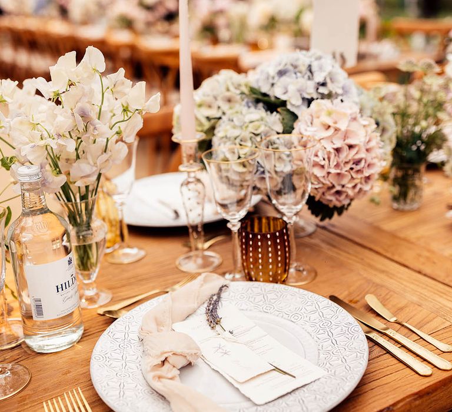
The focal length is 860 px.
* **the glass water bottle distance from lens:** 98.0cm
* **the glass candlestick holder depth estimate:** 125.1cm
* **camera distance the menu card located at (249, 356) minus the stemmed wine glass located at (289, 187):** -19.0cm
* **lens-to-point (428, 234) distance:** 131.9cm
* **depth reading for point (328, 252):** 126.6cm
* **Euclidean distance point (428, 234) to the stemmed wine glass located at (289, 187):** 29.4cm
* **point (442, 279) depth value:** 116.6cm
